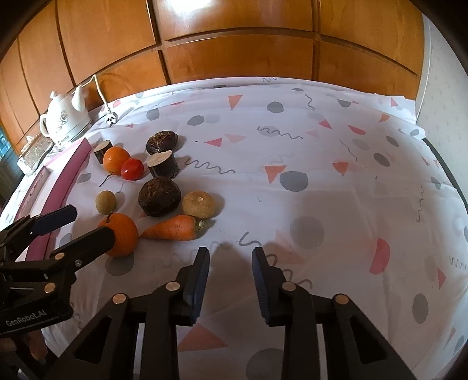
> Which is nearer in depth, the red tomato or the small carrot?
The small carrot.
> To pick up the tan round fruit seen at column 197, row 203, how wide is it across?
About 3.0 centimeters.
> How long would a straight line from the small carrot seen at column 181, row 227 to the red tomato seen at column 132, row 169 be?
About 11.6 centimeters.
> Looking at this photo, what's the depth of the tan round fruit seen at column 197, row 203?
About 14.6 centimeters.
